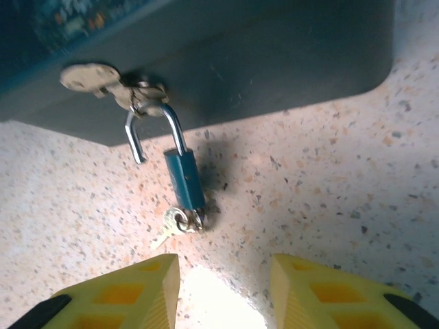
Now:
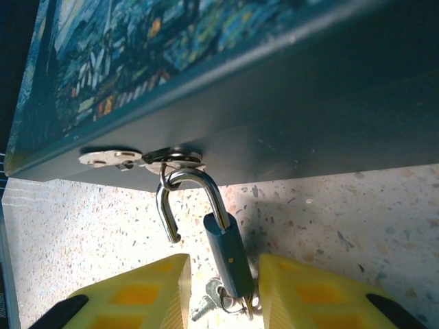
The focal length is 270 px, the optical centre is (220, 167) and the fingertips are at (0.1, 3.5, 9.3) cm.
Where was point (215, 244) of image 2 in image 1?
[175, 166]
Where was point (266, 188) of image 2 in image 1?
[216, 131]
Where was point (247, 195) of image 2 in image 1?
[200, 137]
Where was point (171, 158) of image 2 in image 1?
[140, 87]
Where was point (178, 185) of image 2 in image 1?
[145, 115]
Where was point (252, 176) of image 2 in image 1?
[204, 116]
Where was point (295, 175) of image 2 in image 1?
[238, 114]
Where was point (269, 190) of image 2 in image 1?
[218, 132]
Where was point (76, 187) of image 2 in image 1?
[23, 153]
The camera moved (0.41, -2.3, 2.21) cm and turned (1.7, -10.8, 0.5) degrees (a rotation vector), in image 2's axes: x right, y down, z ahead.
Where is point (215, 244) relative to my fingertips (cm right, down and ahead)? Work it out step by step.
Match in image 1: (175, 166)
Lens distortion: small
With the camera's turn undone = (175, 166) rotated by (-1.7, 10.8, -0.5) degrees = (226, 174)
Shift in y = 174 - 244 = -70 px
Pixels from centre = 174 - 167 = 7 px
Depth = (focal length × move down - pixels from centre × move ahead) / shift = (270 × (-2.3) - 7 × 2.21) / (-70) = (-621 - 15.47) / (-70) = -636.47 / (-70) = 9.1 cm
Right of the camera = (x - centre x) × depth / focal length = (215 - 220) × 9.1 / 270 = -0.2 cm
Down from the camera = (y - centre y) × depth / focal length = (244 - 167) × 9.1 / 270 = 2.6 cm
Offset = (right, down, depth) - fingertips = (-0.2, 2.6, 9.1) - (0.1, 3.5, 9.3) = (-0.3, -0.9, -0.2) cm
Between the fingers? yes
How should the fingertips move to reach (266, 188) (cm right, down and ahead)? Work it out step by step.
Match in image 1: (216, 131)
Lens distortion: small
With the camera's turn undone = (216, 131) rotated by (-1.7, 10.8, -0.5) degrees = (267, 138)
Shift in y = 138 - 188 = -50 px
Pixels from centre = 138 - 167 = -29 px
Depth = (focal length × move down - pixels from centre × move ahead) / shift = (270 × (-2.3) - (-29) × 2.21) / (-50) = (-621 - (-64.09)) / (-50) = -556.91 / (-50) = 11.1 cm
Right of the camera = (x - centre x) × depth / focal length = (266 - 220) × 11.1 / 270 = 1.9 cm
Down from the camera = (y - centre y) × depth / focal length = (188 - 167) × 11.1 / 270 = 0.9 cm
Offset = (right, down, depth) - fingertips = (1.9, 0.9, 11.1) - (0.1, 3.5, 9.3) = (1.8, -2.6, 1.8) cm
Between the fingers? no
